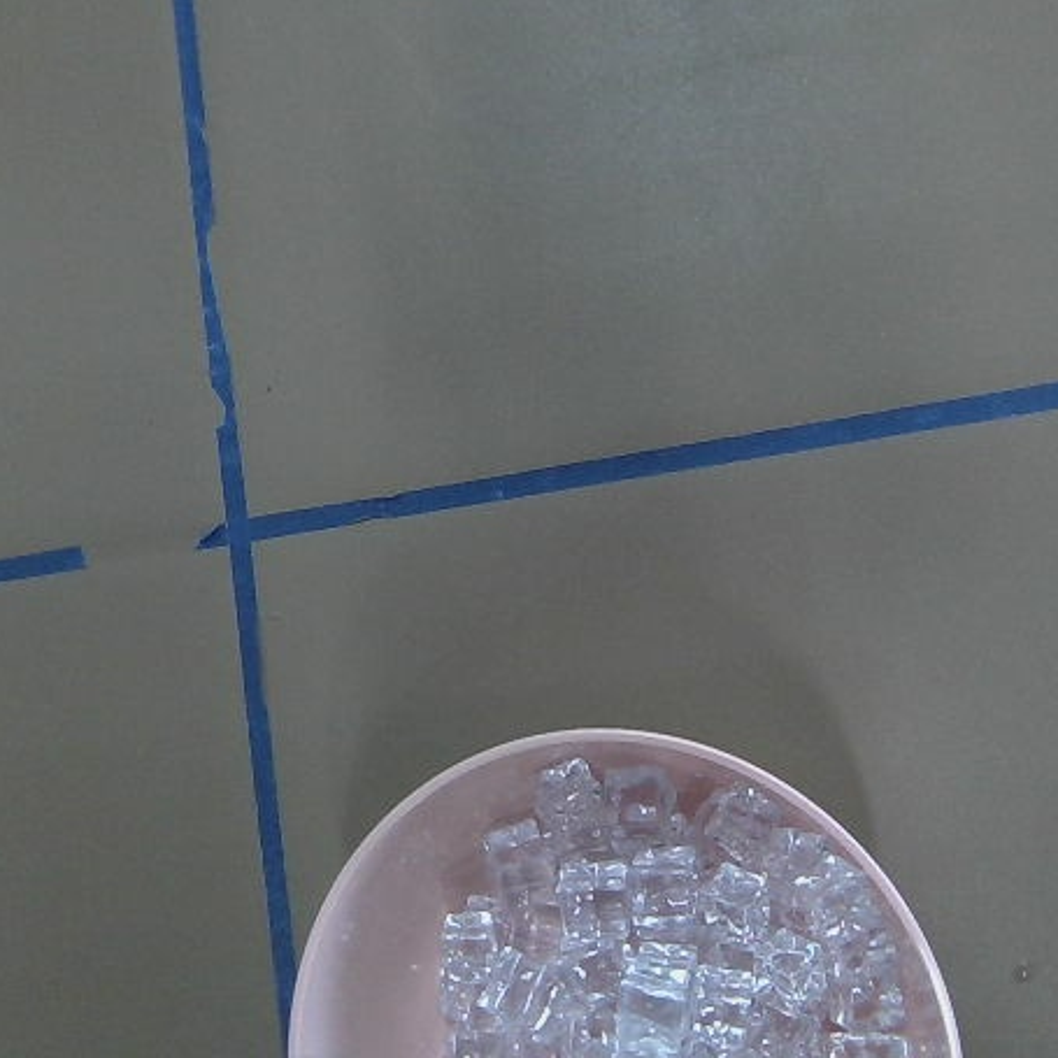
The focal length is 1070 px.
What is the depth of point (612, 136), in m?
0.439
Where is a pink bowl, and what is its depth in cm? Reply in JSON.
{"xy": [368, 970], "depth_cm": 36.4}
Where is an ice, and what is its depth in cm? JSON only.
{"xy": [735, 819], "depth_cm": 36.8}
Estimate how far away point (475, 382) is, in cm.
44.2
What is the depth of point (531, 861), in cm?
39.0
